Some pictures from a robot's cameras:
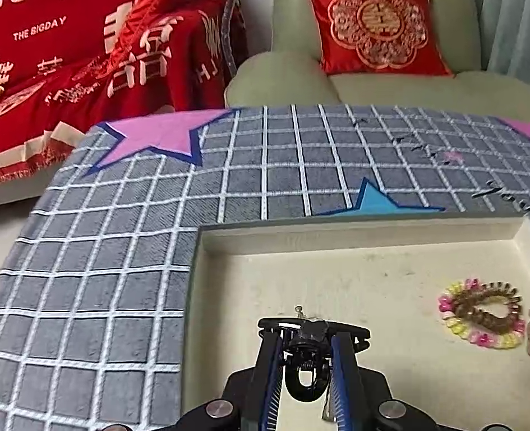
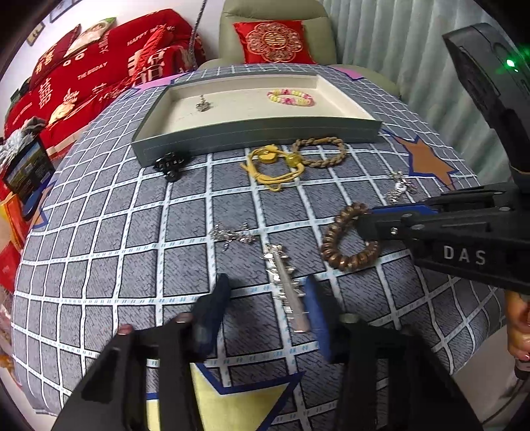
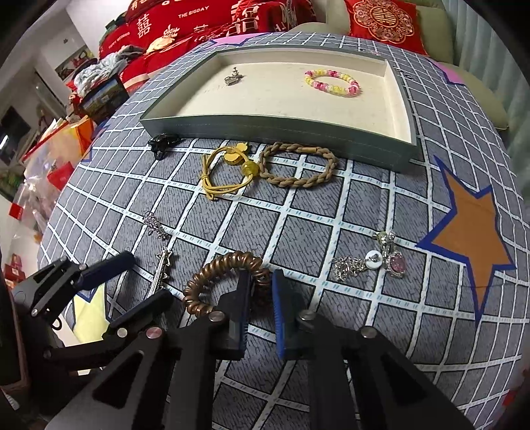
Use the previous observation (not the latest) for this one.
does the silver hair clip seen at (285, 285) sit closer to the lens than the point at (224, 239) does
yes
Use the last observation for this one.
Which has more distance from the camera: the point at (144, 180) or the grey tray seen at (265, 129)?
Between the grey tray seen at (265, 129) and the point at (144, 180), the more distant from the lens is the point at (144, 180).
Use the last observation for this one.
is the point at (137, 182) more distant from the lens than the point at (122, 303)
yes
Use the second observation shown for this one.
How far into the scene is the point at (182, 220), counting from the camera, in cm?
The estimated depth of the point at (182, 220) from the camera is 15.5 cm.
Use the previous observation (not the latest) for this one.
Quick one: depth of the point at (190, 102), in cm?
The estimated depth of the point at (190, 102) from the camera is 28.3 cm.
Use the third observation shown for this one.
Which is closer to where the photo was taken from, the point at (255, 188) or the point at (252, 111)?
Of the point at (255, 188) and the point at (252, 111), the one in front from the camera's view is the point at (255, 188).
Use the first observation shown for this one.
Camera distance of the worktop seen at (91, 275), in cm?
The z-distance from the camera to the worktop seen at (91, 275) is 27.0 cm.
